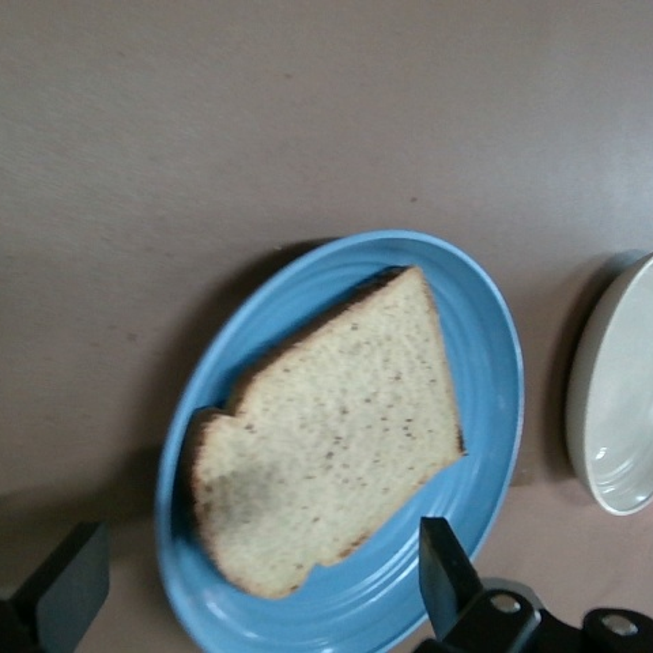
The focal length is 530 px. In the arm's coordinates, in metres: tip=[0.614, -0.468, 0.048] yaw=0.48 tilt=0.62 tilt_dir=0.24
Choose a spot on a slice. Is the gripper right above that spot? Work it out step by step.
Slice: at (342, 425)
Spot straight below the gripper: (218, 488)
Gap right in the picture ≈ 0.057 m
Gap up in the picture ≈ 0.011 m
Picture right, in the arm's axes = (cos(yaw), sin(yaw)) = (cos(0.48), sin(0.48)) = (0.887, 0.462)
Picture up, in the arm's axes = (-sin(yaw), cos(yaw)) = (-0.462, 0.887)
Move = gap right * picture right + gap up * picture up = 0.057 * (0.887, 0.462) + 0.011 * (-0.462, 0.887) = (0.045, 0.036) m
New position = tip + move = (0.614, -0.468) + (0.045, 0.036) = (0.659, -0.432) m
Length of the move = sqrt(0.045^2 + 0.036^2) = 0.058 m
Lined up (within 0.02 m)? 0.058 >= 0.02, so no
